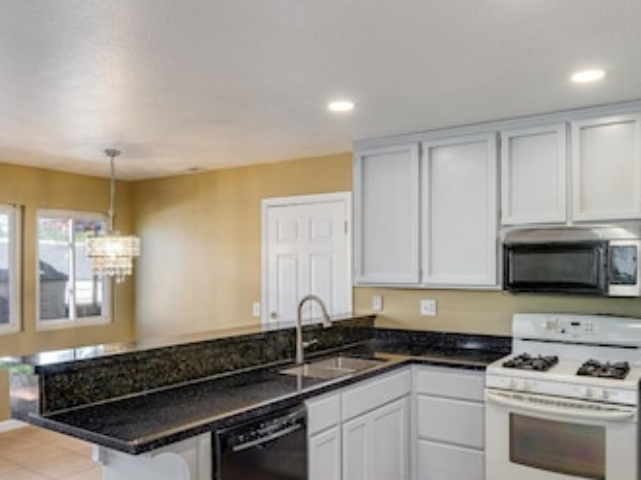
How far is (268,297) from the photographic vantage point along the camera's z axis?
17.3ft

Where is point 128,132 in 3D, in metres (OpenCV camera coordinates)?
(-1.37, -0.76, 4.07)

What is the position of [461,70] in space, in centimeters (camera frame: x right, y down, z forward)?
(69, -83, 289)

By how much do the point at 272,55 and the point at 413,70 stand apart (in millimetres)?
722

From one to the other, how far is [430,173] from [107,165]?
3081 millimetres

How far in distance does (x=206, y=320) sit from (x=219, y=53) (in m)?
3.65

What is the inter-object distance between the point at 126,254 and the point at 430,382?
94.9 inches

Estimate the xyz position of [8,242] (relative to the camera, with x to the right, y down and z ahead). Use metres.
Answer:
(-2.93, 0.03, 5.25)

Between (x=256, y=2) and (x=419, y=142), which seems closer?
(x=256, y=2)

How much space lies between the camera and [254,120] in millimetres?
3808

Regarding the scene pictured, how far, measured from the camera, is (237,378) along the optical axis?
3.05 metres

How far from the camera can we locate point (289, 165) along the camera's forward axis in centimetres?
518

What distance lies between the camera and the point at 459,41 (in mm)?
2522

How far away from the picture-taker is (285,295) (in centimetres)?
515

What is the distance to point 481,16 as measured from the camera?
227 centimetres

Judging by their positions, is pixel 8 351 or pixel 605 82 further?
pixel 8 351

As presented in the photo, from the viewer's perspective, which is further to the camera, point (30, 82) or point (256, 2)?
point (30, 82)

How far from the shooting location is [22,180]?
5.34 m

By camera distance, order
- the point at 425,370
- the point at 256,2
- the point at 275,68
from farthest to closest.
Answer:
the point at 425,370 > the point at 275,68 > the point at 256,2

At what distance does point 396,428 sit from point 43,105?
2.91 metres

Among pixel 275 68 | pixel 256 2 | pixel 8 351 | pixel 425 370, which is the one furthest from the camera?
pixel 8 351

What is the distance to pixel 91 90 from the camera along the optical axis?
122 inches

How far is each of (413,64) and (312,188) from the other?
2307 mm
